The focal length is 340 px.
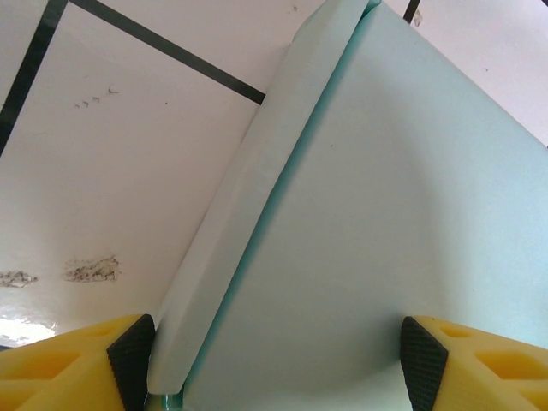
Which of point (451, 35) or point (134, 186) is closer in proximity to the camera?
point (134, 186)

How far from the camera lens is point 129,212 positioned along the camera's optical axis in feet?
0.337

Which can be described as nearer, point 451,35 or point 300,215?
point 300,215

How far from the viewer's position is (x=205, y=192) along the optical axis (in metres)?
0.110

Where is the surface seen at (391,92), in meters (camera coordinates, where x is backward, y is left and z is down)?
(-0.081, -0.029, -0.028)

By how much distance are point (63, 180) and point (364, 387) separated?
0.101 meters

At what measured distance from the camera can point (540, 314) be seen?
0.375ft

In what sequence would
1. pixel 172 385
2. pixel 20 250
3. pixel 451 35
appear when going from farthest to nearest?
pixel 451 35 > pixel 20 250 > pixel 172 385

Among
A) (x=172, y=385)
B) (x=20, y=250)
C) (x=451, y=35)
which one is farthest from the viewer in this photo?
(x=451, y=35)

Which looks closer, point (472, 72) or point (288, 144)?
point (288, 144)

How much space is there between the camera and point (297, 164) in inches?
2.97

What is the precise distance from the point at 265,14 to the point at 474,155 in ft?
0.252

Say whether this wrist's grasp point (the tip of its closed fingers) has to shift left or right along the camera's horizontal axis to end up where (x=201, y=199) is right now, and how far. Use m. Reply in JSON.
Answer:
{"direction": "left", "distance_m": 0.024}

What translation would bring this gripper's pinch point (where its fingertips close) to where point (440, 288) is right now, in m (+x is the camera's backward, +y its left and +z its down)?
(-0.001, -0.046, -0.011)

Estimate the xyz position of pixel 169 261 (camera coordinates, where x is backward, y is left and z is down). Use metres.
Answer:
(-0.109, 0.033, 0.017)

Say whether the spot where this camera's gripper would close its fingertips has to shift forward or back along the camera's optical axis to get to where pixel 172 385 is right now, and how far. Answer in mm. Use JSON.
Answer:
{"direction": "back", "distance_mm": 22}

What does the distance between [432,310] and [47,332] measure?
0.370 feet

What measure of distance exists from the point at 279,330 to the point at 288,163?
3.9cm

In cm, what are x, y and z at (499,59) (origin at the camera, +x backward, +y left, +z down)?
(-14.3, -9.7, -6.3)

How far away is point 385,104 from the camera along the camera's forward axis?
81 millimetres

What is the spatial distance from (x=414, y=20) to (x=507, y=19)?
0.158ft

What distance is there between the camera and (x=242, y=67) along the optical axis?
0.355ft

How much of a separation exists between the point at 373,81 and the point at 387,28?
13 millimetres

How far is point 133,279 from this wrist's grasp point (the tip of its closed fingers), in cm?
4.8

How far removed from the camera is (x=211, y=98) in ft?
0.348

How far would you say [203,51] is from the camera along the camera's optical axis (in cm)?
10.4

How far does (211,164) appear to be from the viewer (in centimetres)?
10.9
